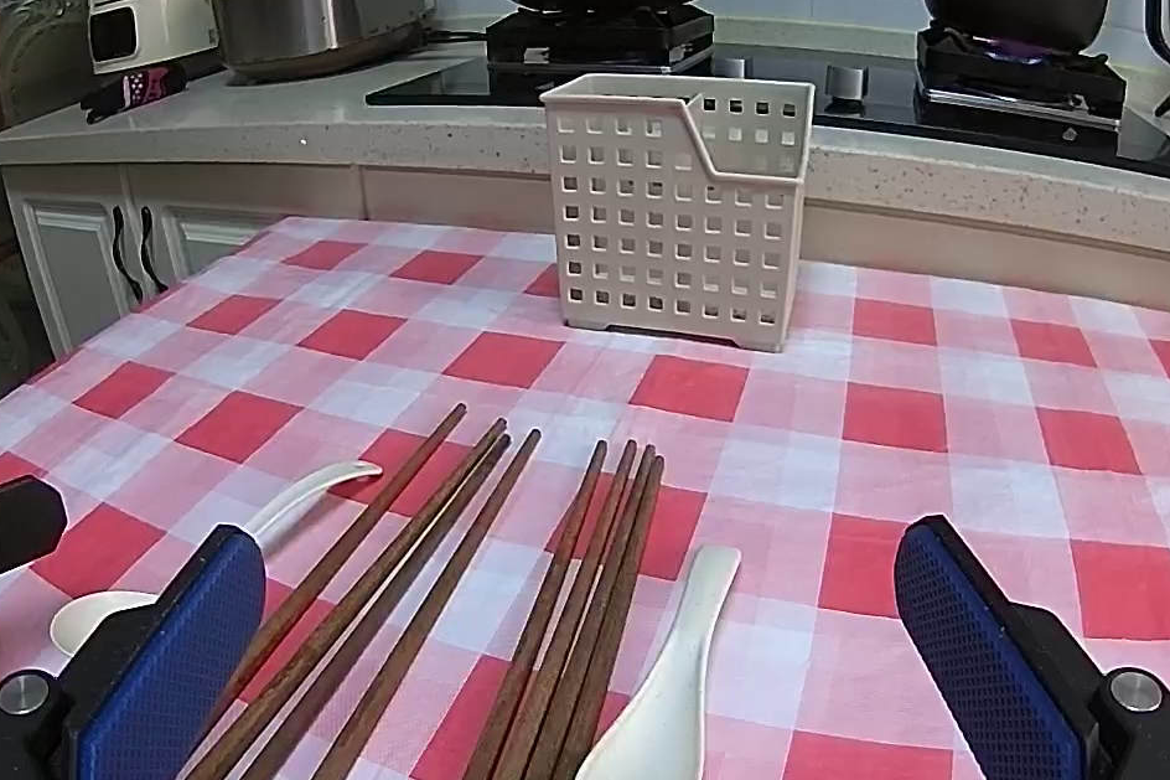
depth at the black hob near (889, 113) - 59.1 cm
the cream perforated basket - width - 14.2 cm
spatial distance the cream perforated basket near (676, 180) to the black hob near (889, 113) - 28.7 cm
